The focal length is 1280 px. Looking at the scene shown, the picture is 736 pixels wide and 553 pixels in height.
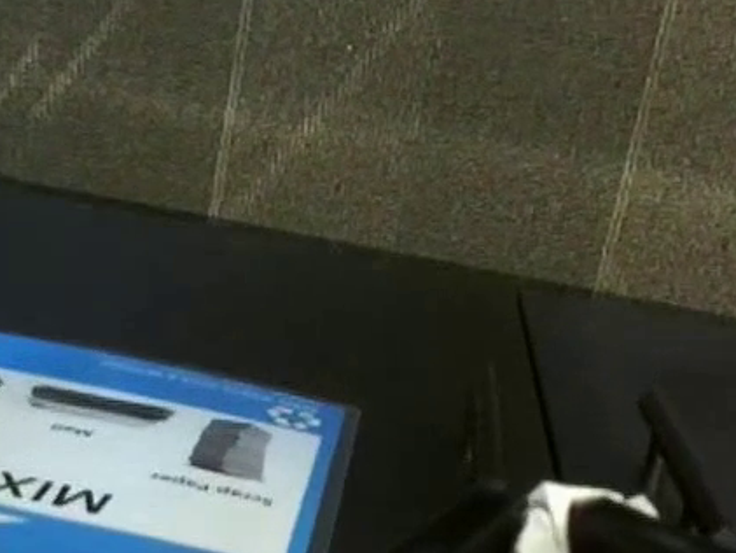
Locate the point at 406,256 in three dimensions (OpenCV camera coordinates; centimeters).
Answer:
(2.8, -1.5, 98.9)

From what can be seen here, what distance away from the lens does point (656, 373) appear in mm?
768

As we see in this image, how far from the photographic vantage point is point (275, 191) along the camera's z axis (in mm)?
994

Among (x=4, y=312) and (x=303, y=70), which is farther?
(x=303, y=70)

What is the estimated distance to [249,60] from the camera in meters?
0.98

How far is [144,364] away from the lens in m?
0.59

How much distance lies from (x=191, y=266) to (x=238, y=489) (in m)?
0.34

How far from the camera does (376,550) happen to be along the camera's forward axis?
0.43 m

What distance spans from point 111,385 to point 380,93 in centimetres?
47.6

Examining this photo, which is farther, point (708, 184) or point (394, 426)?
point (708, 184)

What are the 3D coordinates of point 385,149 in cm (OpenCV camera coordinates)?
(1.2, -9.5, 98.3)

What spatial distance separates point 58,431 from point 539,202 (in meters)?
0.57

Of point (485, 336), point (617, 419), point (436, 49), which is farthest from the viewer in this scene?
point (436, 49)

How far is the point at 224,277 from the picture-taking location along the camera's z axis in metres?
0.79

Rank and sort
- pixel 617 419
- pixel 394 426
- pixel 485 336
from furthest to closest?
pixel 485 336 → pixel 617 419 → pixel 394 426

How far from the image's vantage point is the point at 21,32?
984 mm

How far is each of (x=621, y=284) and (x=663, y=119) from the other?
12.6 centimetres

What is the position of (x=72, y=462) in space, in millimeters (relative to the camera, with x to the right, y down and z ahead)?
(-108, 68, 458)

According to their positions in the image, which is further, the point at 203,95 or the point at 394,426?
the point at 203,95

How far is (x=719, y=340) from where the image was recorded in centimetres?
89.3

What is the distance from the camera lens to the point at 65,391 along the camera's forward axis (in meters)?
0.53

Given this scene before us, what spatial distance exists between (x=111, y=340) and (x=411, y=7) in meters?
0.44

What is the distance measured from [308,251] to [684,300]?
0.29 metres
